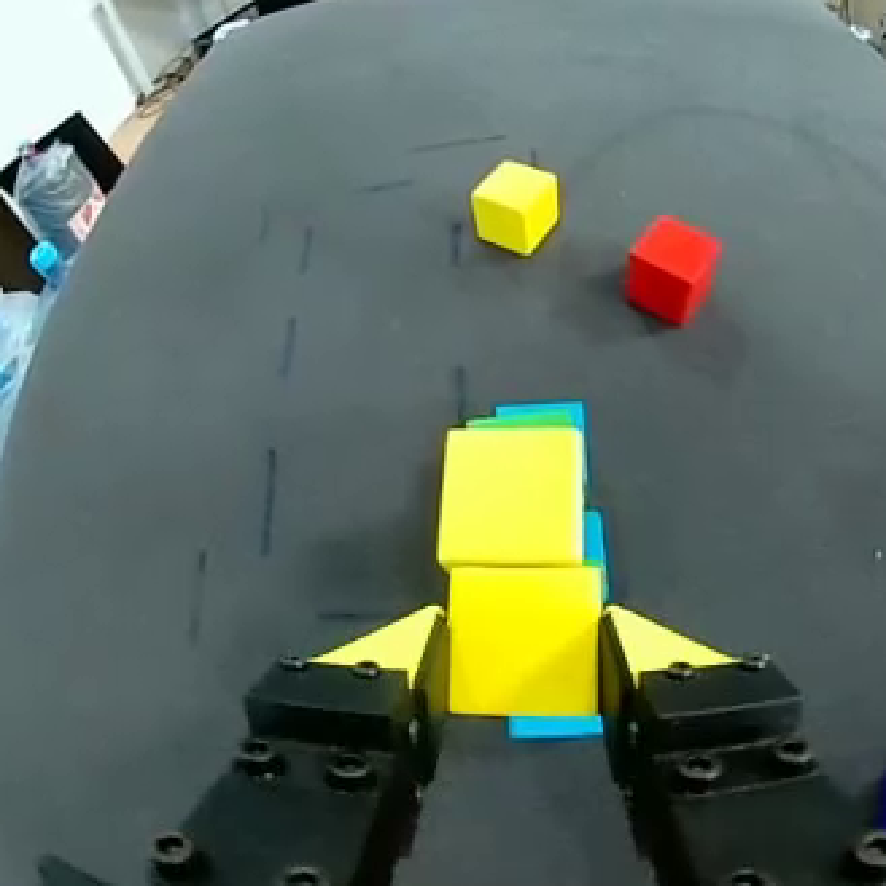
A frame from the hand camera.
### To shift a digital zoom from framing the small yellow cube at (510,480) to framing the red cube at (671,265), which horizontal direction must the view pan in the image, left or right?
Right.

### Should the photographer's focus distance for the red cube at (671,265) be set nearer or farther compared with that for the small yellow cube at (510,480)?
Farther.

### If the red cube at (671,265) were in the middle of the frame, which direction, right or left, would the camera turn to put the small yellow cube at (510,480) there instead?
Left.

